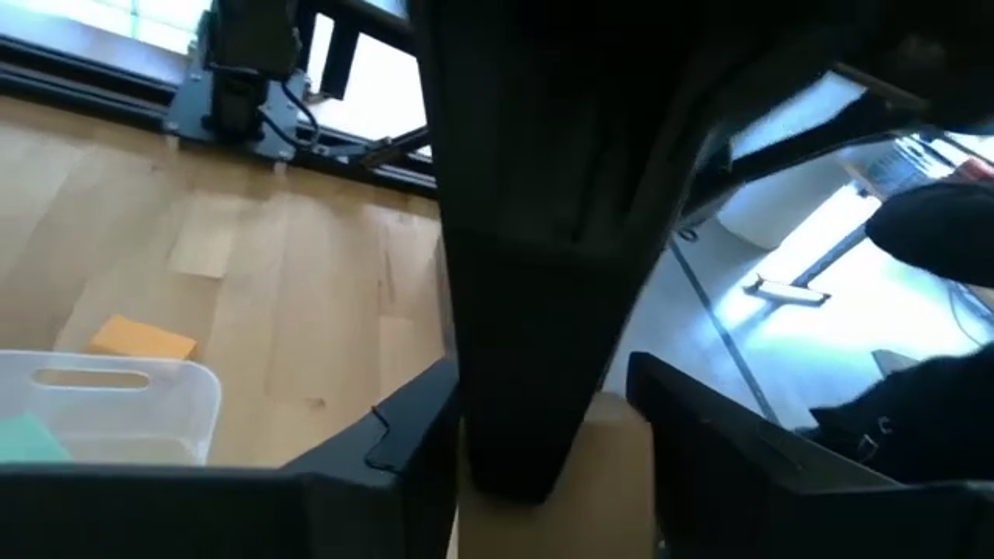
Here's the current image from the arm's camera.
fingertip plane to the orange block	24 cm
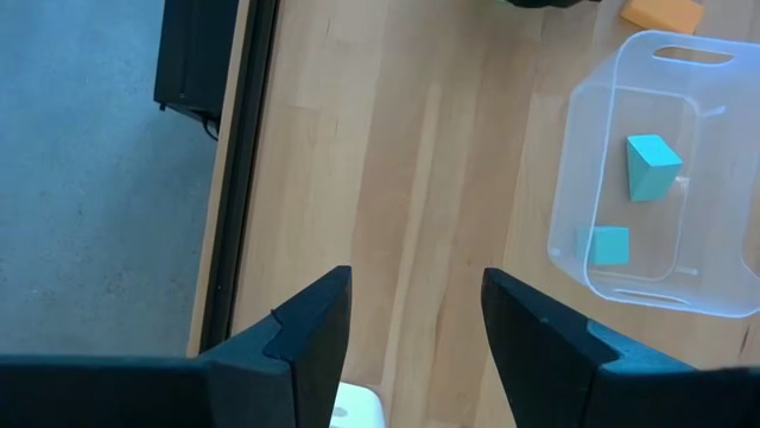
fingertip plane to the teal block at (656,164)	22 cm
